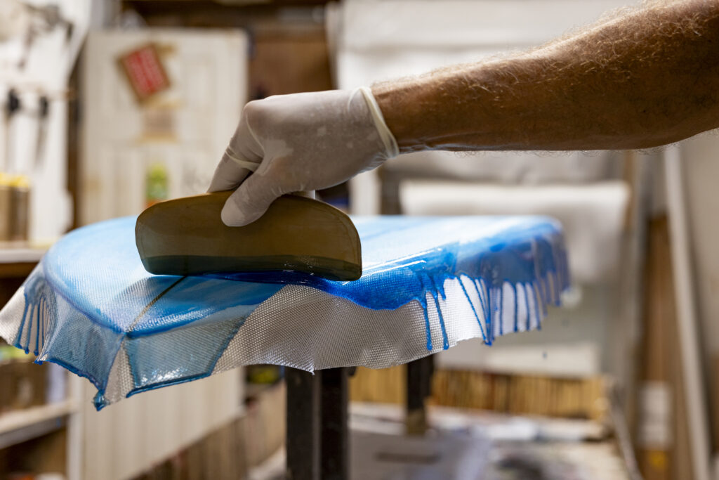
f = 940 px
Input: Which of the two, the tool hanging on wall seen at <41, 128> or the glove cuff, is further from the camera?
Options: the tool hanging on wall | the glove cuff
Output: the tool hanging on wall
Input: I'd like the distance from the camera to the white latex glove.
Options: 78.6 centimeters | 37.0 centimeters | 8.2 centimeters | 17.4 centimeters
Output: 78.6 centimeters
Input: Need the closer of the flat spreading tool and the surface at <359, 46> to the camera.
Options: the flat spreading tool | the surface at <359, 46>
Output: the flat spreading tool
